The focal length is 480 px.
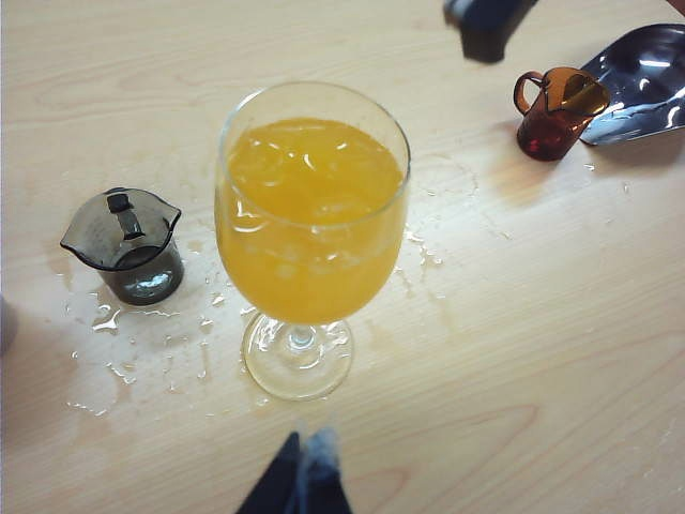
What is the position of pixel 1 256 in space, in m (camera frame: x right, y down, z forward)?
(-0.244, -0.001, 0.340)

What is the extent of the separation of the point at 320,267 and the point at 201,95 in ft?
1.084

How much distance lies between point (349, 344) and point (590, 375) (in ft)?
0.573

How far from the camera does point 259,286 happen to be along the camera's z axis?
0.182 meters

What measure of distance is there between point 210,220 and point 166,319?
85mm

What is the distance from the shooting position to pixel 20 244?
346 mm

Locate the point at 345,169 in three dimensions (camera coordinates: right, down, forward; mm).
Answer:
(-2, -34, 187)

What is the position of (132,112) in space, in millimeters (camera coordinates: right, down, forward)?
(-187, -124, 417)

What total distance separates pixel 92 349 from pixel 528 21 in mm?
548

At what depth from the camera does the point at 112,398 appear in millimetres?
304

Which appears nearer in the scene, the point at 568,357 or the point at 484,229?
the point at 568,357

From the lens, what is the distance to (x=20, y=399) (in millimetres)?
297

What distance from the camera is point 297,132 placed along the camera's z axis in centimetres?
18.6

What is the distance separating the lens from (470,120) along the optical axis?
1.527ft

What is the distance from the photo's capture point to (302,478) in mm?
294

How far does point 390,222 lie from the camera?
0.175 metres

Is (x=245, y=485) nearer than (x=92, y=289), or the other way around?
(x=245, y=485)

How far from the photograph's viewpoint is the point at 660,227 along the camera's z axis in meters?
0.428

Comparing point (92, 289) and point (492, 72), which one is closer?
point (92, 289)

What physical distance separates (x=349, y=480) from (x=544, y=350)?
16.8 centimetres

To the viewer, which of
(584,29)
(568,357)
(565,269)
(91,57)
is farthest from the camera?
(584,29)

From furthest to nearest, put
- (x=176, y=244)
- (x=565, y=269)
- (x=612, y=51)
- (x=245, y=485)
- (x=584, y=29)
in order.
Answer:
(x=584, y=29) > (x=612, y=51) > (x=565, y=269) > (x=176, y=244) > (x=245, y=485)

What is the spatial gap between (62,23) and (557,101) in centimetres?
46.1
